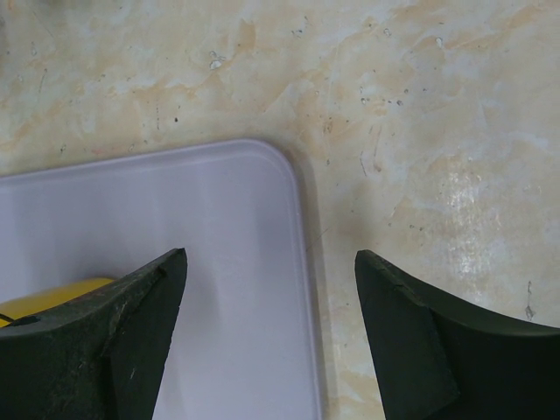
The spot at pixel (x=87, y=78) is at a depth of 25.2 cm.
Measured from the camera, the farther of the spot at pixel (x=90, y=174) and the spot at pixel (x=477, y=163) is the spot at pixel (x=90, y=174).
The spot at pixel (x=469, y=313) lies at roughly 8.0 cm from the camera.
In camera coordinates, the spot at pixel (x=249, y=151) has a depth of 22.3 cm.
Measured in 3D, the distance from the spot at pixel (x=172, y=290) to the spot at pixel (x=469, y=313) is 10.1 cm.
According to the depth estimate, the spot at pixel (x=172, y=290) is 13.2 cm from the camera.
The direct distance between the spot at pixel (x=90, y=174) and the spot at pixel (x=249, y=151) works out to 12.7 cm.
